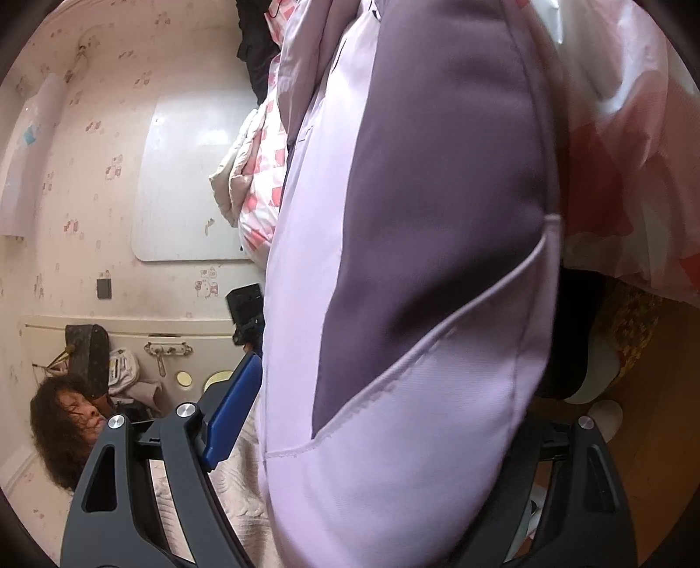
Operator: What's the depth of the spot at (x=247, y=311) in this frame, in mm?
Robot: 530 mm
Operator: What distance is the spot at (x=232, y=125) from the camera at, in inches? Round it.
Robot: 37 in
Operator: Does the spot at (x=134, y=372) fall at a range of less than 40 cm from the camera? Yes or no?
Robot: No
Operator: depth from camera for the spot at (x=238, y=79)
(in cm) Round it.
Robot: 91 cm
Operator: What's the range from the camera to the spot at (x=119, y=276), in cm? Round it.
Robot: 87 cm
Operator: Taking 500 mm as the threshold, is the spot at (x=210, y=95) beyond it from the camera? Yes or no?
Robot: Yes
